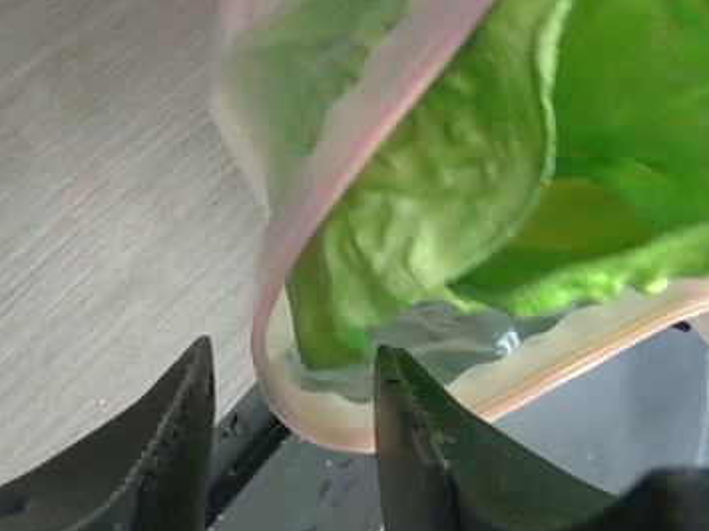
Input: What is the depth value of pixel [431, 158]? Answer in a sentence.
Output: From the viewpoint of this photo, pixel [431, 158] is 0.12 meters away.
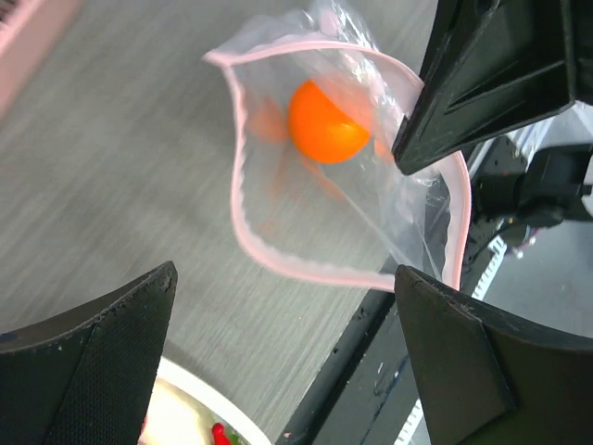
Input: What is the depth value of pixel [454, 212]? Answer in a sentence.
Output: From the viewpoint of this photo, pixel [454, 212] is 0.21 meters away.
